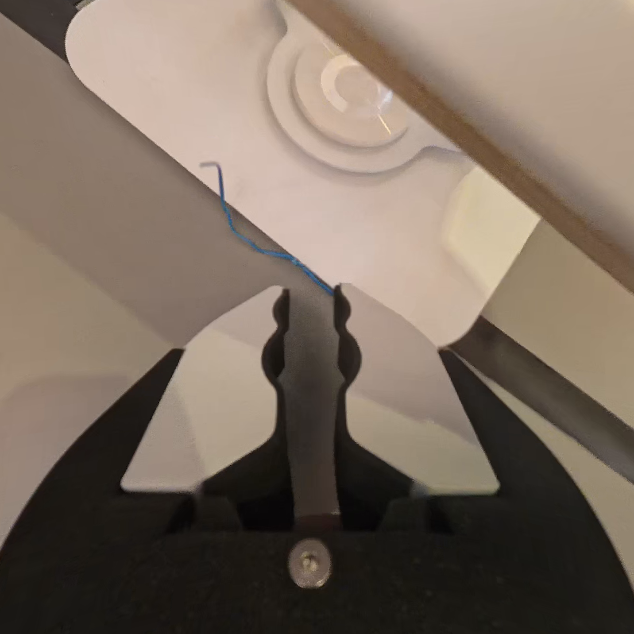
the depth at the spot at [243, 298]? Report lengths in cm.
roughly 15.3cm
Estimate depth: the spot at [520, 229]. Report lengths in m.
roughly 0.184m
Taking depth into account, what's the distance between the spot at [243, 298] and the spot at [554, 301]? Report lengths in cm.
roughly 15.7cm
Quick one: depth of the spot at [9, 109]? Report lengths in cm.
roughly 14.8cm
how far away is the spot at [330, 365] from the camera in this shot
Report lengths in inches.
roughly 6.1in
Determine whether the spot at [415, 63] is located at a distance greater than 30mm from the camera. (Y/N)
Y
